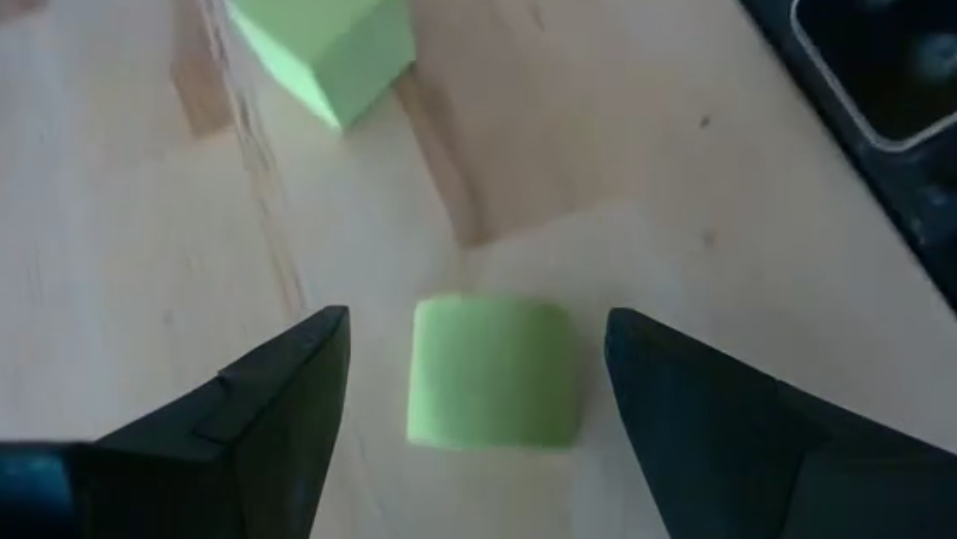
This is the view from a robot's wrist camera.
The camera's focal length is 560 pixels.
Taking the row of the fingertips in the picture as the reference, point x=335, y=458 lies below it.
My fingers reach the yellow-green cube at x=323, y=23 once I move 4 cm to the left, 6 cm up and 4 cm forward.
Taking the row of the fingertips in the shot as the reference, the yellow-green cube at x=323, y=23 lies above it.
